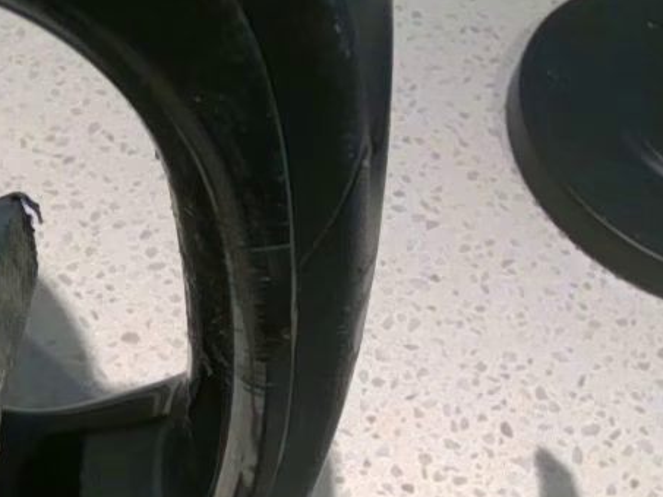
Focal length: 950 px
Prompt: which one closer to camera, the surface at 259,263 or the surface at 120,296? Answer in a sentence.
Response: The surface at 259,263 sits closer.

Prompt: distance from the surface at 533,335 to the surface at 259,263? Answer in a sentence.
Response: My estimate is 21.2 centimeters.

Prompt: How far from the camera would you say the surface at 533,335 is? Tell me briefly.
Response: Estimated at 28.8 centimeters.

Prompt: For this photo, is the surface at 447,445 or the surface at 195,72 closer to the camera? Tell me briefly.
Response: Looks like the surface at 195,72.

